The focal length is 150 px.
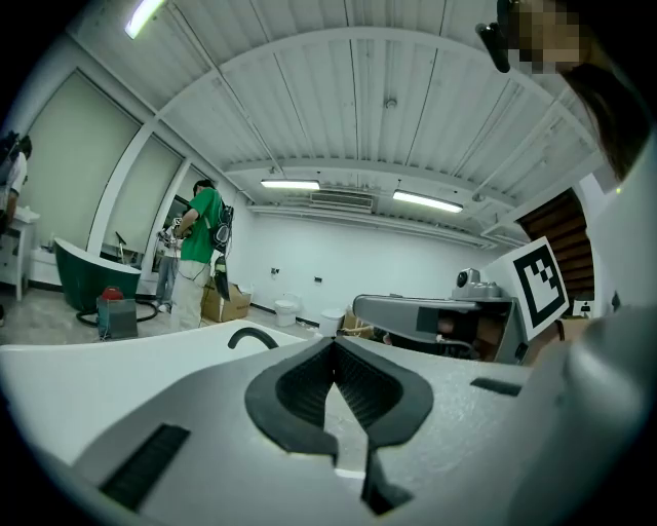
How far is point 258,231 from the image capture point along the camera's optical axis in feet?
13.579

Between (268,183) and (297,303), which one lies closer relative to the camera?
(268,183)

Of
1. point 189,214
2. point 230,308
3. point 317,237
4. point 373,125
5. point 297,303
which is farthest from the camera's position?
point 317,237

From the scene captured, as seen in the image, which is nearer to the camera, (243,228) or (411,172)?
(411,172)

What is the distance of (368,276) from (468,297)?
3441 millimetres

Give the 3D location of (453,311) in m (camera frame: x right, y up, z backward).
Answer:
(0.092, -0.038, -0.095)

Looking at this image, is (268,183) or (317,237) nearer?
(268,183)

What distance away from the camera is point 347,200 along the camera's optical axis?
305.3 centimetres

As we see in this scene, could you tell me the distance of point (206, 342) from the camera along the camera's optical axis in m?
0.768

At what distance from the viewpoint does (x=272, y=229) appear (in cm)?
406.9

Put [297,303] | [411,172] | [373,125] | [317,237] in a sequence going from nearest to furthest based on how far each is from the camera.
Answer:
1. [373,125]
2. [411,172]
3. [297,303]
4. [317,237]

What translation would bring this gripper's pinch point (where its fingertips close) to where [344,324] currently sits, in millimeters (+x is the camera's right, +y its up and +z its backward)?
(259, -1097, -2606)

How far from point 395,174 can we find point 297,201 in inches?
99.73

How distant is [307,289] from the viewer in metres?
3.627

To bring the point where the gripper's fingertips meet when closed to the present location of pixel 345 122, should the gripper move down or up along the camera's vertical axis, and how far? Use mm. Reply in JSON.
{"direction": "up", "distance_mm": 1819}

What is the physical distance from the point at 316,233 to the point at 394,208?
1.965 meters

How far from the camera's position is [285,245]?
3.918m

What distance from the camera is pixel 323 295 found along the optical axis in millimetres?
3541

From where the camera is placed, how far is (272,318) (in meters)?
3.230

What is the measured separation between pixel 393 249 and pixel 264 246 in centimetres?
331.7

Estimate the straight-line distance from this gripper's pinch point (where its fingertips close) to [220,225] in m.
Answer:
1.468

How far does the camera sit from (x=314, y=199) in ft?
10.547

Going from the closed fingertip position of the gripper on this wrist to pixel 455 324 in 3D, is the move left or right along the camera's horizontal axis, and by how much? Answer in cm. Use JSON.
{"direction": "right", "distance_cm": 8.5}

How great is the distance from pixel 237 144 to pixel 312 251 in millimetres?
2739

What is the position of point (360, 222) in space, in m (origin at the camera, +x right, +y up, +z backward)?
(0.760, 0.954, -3.699)

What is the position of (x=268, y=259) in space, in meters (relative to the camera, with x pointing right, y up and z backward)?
(-1.615, 0.050, -3.928)

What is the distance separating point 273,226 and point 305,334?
2.898 meters
